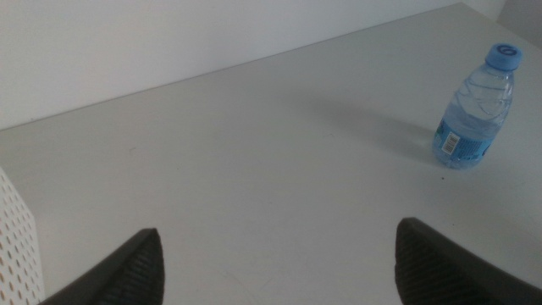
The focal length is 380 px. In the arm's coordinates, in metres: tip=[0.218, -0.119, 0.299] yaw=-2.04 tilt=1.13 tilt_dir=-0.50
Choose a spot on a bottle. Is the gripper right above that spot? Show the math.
Bottle: at (478, 106)
Spot straight below the gripper: below the image
Offset right in the image ≈ 0.240 m
Offset up in the image ≈ 0.273 m
Image right, in the arm's axes = (cos(yaw), sin(yaw)) = (cos(-2.04), sin(-2.04)) = (-0.452, -0.892)
Image up, in the arm's axes = (-sin(yaw), cos(yaw)) = (0.892, -0.452)
Move = offset right × image right + offset up × image up = 0.240 × (-0.452, -0.892) + 0.273 × (0.892, -0.452) = (0.135, -0.337) m
Target = tip + move = (0.218, -0.119) + (0.135, -0.337) = (0.353, -0.456) m
Length of the move = √(0.135² + (-0.337)²) = 0.363 m
Lined up (within 0.02 m)? 0.363 ≥ 0.02, so no
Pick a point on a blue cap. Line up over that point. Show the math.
Blue cap: at (503, 58)
Spot straight below the gripper: below the image
Offset right in the image ≈ 0.247 m
Offset up in the image ≈ 0.283 m
Image right, in the arm's axes = (cos(yaw), sin(yaw)) = (cos(-2.04), sin(-2.04)) = (-0.452, -0.892)
Image up, in the arm's axes = (-sin(yaw), cos(yaw)) = (0.892, -0.452)
Move = offset right × image right + offset up × image up = 0.247 × (-0.452, -0.892) + 0.283 × (0.892, -0.452) = (0.141, -0.348) m
Target = tip + move = (0.218, -0.119) + (0.141, -0.348) = (0.359, -0.467) m
Length of the move = √(0.141² + (-0.348)²) = 0.375 m
Lined up before the move (within 0.02 m)? 0.375 ≥ 0.02, so no
